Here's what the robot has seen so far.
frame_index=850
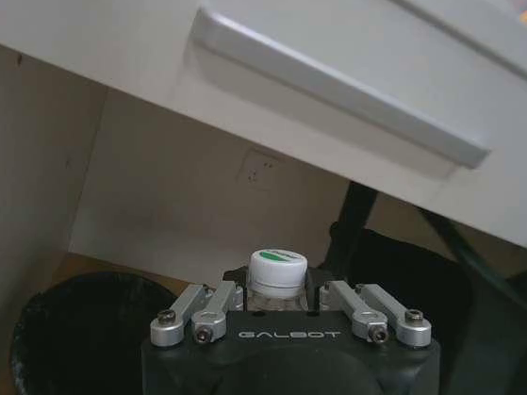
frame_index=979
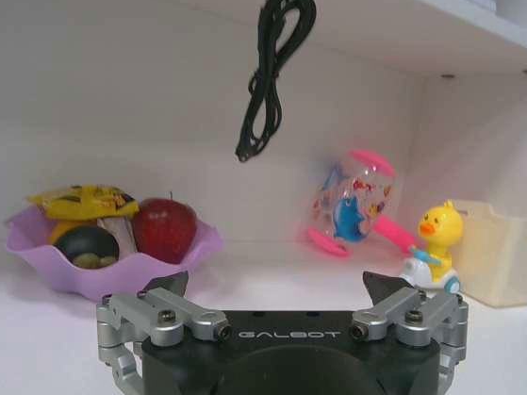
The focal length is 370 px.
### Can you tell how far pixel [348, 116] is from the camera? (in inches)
26.2 inches

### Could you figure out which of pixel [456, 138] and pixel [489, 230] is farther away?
Pixel [456, 138]

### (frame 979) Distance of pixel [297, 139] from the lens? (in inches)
24.7 inches

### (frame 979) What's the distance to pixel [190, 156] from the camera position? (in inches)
21.8 inches

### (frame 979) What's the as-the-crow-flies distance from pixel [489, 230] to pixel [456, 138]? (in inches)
8.9 inches

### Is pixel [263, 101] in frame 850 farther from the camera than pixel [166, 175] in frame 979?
No

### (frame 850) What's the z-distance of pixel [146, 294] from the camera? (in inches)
23.4 inches

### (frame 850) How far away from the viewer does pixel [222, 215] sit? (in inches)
32.9 inches

